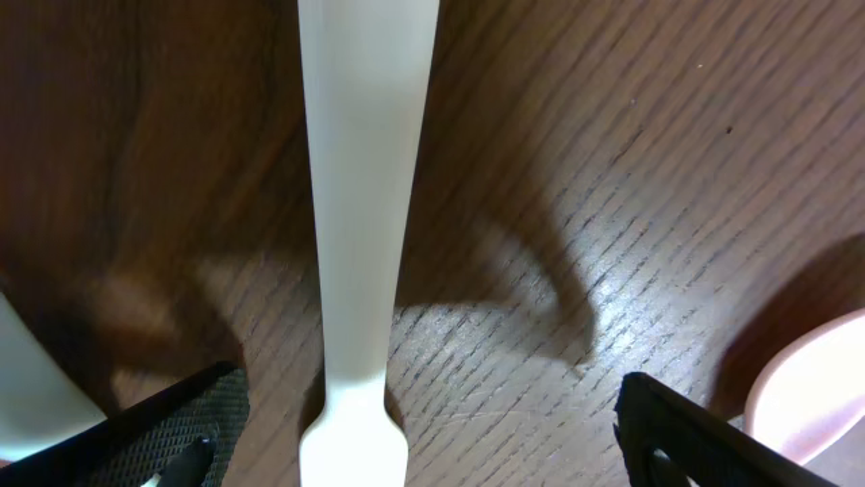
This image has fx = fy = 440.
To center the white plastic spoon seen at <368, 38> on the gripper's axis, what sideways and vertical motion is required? 1.0 centimeters left / 7.2 centimeters up
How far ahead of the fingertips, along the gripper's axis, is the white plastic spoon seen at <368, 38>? ~0.6 centimeters
